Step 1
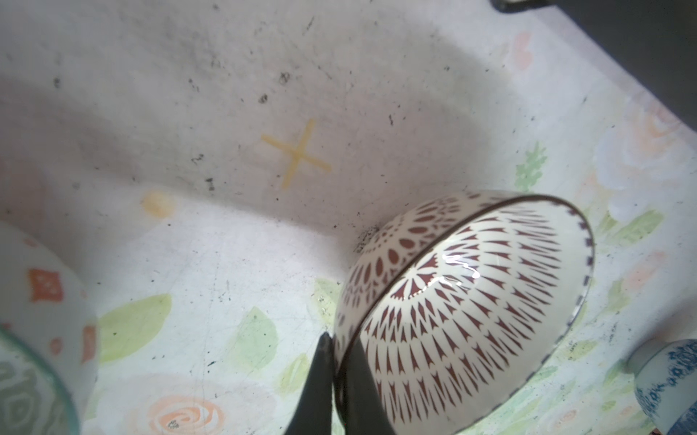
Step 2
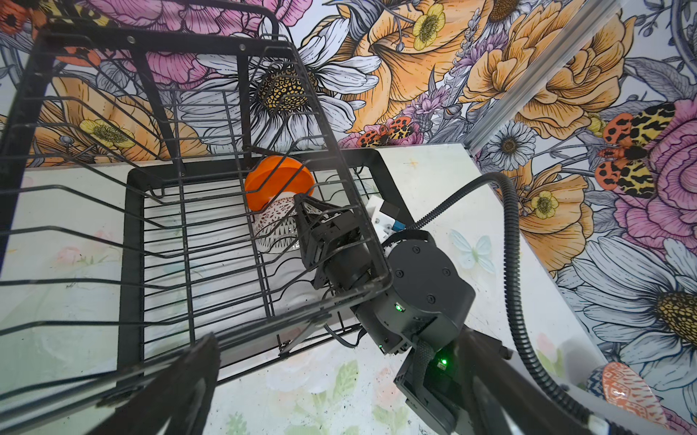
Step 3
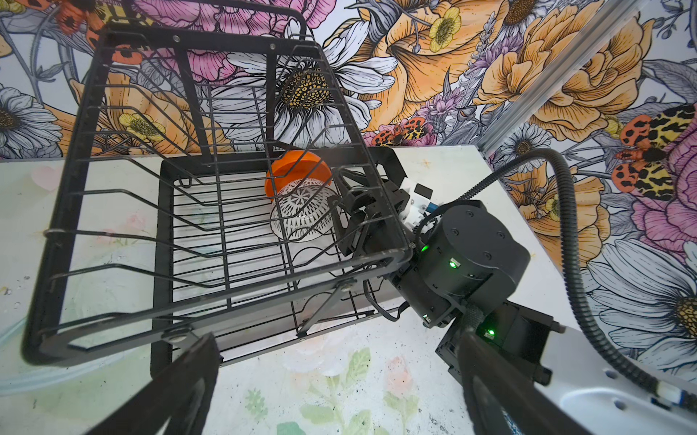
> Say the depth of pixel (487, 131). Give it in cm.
71.0 cm
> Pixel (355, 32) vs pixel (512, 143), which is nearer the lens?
pixel (355, 32)
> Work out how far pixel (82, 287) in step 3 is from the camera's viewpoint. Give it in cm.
32.2 cm
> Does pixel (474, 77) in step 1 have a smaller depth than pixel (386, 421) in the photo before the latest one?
yes
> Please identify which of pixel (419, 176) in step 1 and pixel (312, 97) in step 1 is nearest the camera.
pixel (312, 97) in step 1
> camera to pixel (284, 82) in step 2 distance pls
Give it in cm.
40.6 cm
